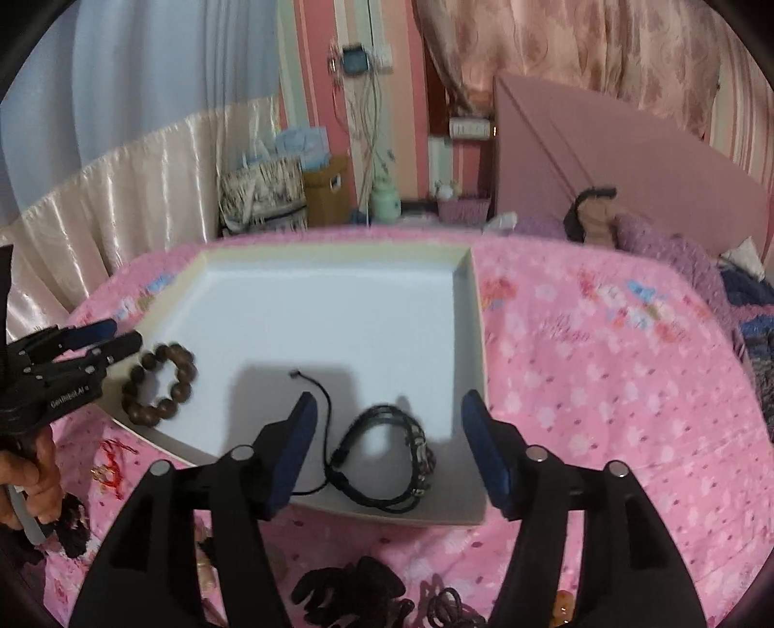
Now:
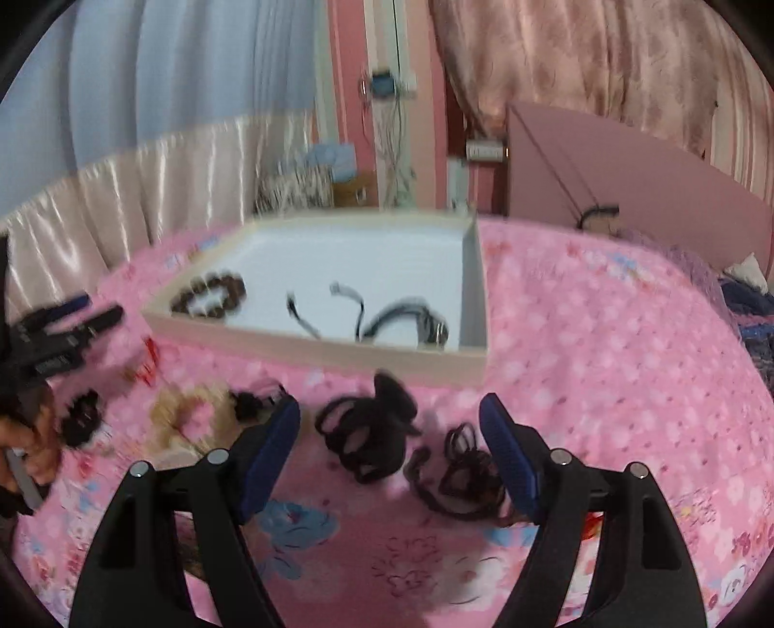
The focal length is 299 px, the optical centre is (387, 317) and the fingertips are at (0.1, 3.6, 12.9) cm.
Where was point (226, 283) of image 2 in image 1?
[174, 357]
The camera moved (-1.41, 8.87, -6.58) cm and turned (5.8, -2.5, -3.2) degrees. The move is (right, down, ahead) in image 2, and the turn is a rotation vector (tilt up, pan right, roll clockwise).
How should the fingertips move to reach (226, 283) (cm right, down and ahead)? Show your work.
In image 1: (174, 357)
Lens distortion: too large to triangulate
Depth by eye ≈ 29.3 cm
Right of the camera ≈ -17.8 cm
Down from the camera ≈ -3.8 cm
From the fingertips = (right, down, depth) - fingertips = (-17.8, -3.8, 29.3) - (0.1, 3.6, 12.9) = (-17.9, -7.4, 16.4) cm
Between the fingers? no
